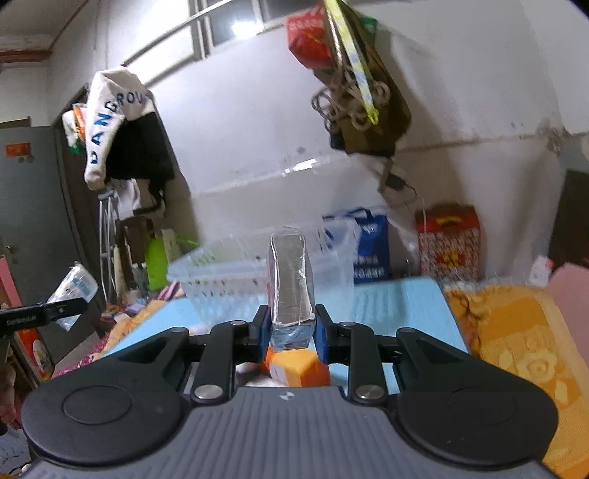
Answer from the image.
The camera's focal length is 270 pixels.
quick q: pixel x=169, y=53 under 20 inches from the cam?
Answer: No.
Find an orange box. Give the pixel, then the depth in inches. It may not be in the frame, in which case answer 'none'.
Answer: x=300, y=369, 9.4 inches
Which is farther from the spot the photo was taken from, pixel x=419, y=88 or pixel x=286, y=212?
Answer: Pixel x=286, y=212.
